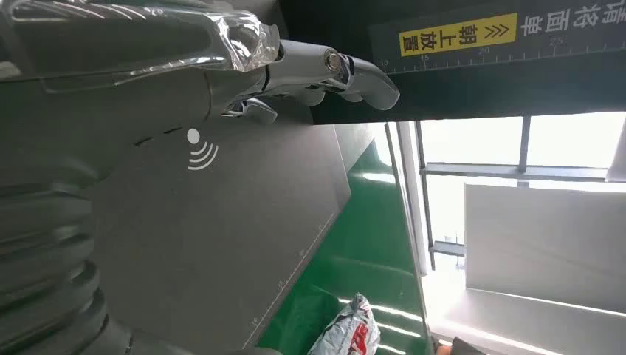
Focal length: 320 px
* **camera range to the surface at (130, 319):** 20.6 centimetres
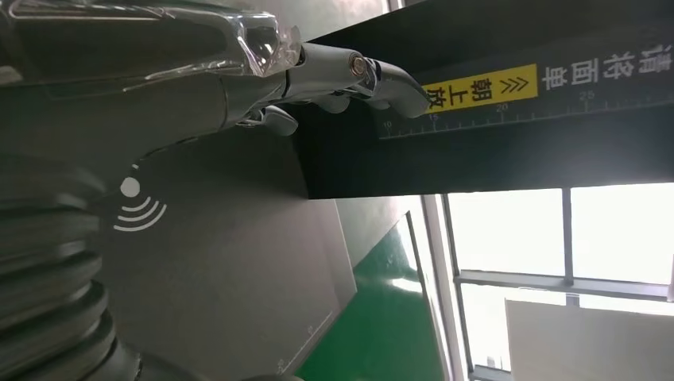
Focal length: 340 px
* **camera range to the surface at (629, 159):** 21.7 centimetres
